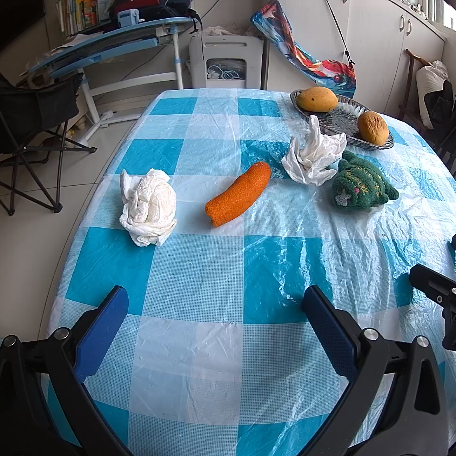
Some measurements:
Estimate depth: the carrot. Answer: 132 mm
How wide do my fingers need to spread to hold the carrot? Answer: 19 mm
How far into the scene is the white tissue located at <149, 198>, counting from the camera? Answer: 133 mm
